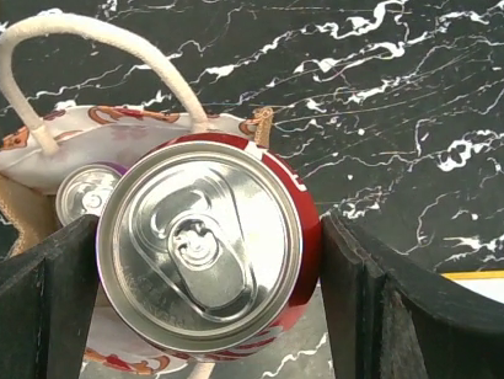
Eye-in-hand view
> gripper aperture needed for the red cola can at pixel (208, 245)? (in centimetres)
About 5.8 centimetres
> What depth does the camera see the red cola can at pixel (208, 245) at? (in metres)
About 0.123 metres
